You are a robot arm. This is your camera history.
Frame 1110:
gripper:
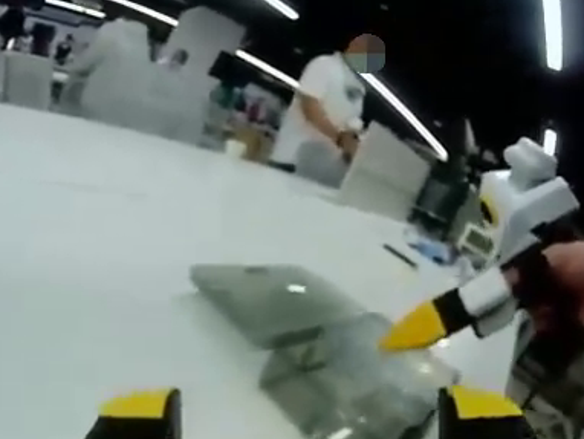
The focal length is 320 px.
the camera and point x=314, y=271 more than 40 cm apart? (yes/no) yes
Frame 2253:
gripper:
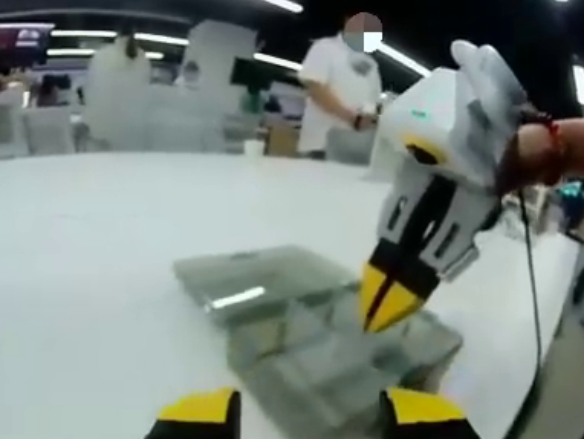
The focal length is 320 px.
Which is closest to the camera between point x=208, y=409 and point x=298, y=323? point x=208, y=409
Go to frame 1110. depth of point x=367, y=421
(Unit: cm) 22.9 cm
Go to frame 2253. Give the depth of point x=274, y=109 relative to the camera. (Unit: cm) 440.4 cm
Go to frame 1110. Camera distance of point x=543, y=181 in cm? 19.2 cm
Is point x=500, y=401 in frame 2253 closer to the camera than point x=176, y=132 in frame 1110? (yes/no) yes
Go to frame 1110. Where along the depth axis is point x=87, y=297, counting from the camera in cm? 22.8 cm
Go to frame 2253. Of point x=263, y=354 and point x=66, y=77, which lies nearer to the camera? point x=263, y=354
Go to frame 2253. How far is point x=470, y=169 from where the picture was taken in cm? 15.8 cm
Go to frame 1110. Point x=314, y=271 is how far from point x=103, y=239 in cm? 31.2 cm
